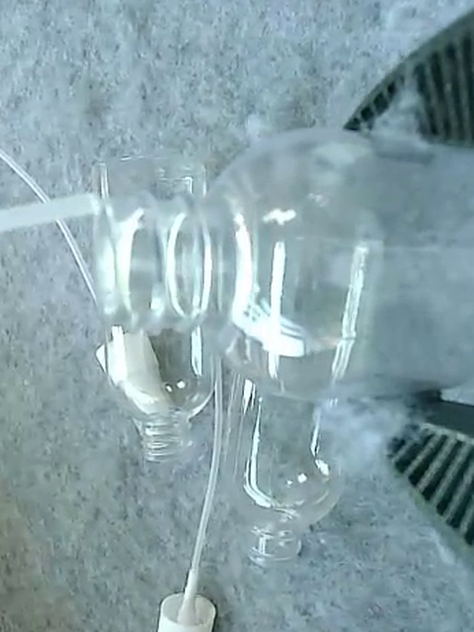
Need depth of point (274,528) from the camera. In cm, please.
Approximately 23.1 cm.
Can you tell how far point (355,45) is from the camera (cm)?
Roughly 20.0 cm from the viewpoint.
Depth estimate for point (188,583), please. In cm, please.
Close to 25.0 cm.
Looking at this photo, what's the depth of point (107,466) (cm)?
Approximately 29.7 cm.
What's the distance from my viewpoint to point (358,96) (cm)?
The depth is 20.0 cm.
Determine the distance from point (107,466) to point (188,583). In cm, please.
Around 7.3 cm.
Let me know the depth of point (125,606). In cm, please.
Its depth is about 29.4 cm.
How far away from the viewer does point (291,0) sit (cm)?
Approximately 21.5 cm.
